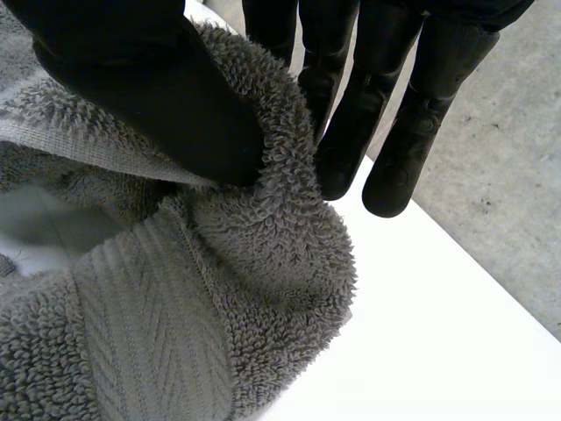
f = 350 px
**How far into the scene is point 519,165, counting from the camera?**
approximately 20 in

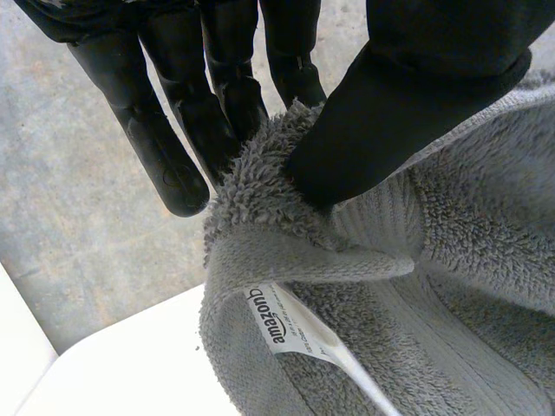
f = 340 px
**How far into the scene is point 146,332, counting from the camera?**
approximately 21 in

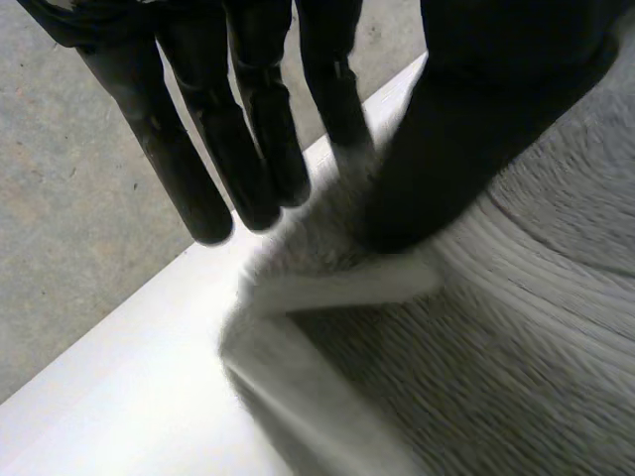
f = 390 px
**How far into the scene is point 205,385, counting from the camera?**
approximately 12 in

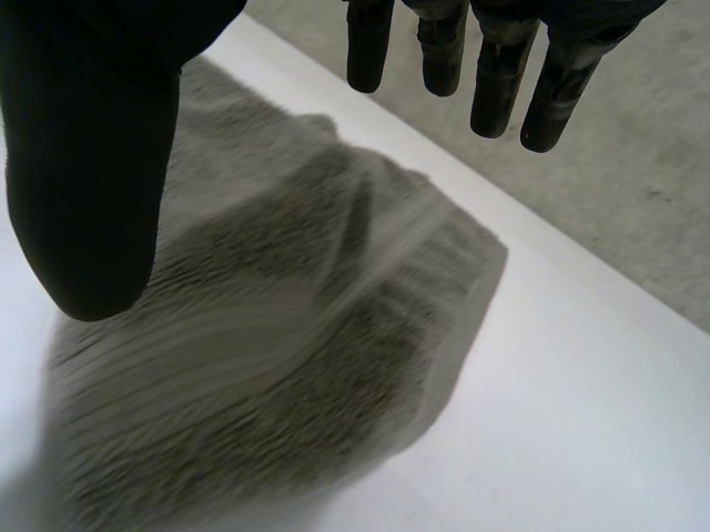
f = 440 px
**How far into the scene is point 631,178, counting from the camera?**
approximately 23 in

